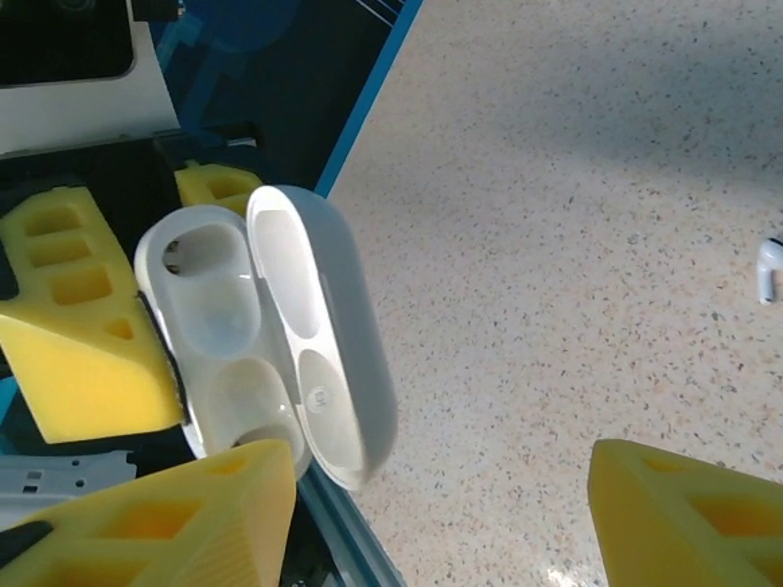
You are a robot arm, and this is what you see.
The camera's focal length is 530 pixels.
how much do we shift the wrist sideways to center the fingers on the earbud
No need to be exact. 163 mm to the right, roughly.
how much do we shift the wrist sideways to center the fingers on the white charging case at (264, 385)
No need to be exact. 34 mm to the left, roughly.
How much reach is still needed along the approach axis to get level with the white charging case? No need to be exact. The white charging case: 12 mm.
